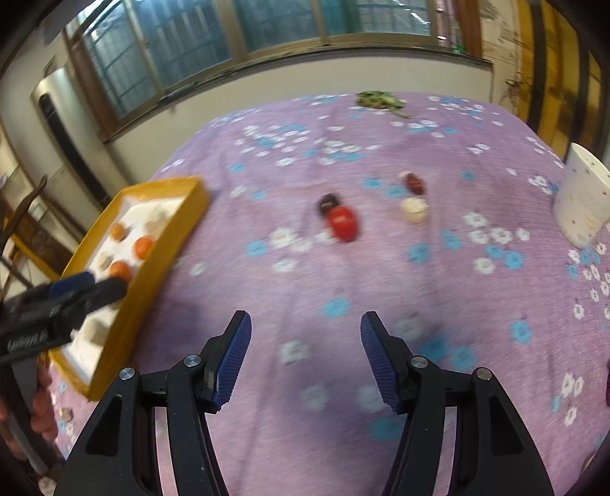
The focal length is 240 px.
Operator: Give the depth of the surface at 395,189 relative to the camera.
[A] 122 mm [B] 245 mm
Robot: B
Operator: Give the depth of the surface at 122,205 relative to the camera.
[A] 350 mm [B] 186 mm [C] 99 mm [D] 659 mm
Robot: A
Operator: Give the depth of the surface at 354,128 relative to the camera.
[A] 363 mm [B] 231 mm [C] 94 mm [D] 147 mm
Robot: A
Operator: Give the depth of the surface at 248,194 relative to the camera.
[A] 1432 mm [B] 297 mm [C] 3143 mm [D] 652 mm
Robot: B
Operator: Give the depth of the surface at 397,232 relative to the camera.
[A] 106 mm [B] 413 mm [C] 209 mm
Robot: C
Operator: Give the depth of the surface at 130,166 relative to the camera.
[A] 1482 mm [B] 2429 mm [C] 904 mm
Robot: A
